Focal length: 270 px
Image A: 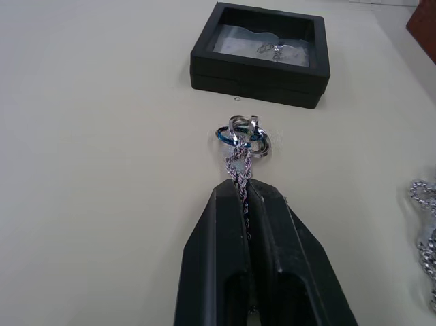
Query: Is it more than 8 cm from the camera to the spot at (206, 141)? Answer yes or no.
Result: yes
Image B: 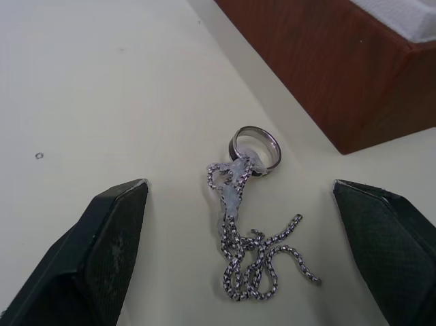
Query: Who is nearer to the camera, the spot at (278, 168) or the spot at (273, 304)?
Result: the spot at (273, 304)
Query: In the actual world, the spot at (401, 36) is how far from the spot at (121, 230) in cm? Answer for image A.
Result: 23.0 cm
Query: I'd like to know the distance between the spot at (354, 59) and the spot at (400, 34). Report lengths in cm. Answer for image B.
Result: 1.7 cm
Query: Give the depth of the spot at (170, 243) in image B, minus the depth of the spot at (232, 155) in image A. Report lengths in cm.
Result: -2.2 cm
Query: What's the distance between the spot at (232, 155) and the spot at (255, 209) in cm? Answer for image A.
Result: 3.9 cm
